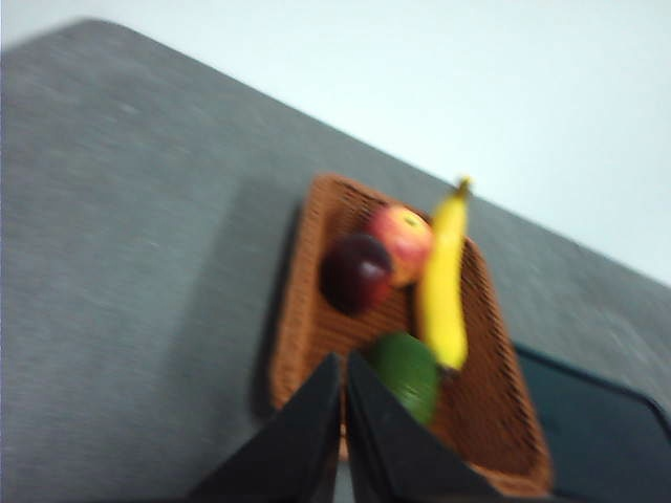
**Compute the distance from the fingertips to the dark maroon fruit. Measure in m. Answer in JSON.**
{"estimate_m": 0.253}

**What side-to-side motion aligns the claw with the olive-green avocado (m)? Answer in JSON. Count left as positive.**
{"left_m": -0.041}

**Would the banana remain out ahead of the end effector after it moves 0.1 m forward? Answer in JSON.**
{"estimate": true}

**how much left or right till im lined up with the banana
Measure in m. Answer in JSON. Count left as positive.**
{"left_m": -0.091}

**teleop check: sideways distance from claw to the brown wicker basket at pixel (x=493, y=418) (m)? Answer in JSON. Count left as positive.**
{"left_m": -0.109}

**How far in front of the tool tip does the brown wicker basket sit along the approach axis, ignoring sideways offset (m)? Answer in JSON.**
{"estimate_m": 0.182}

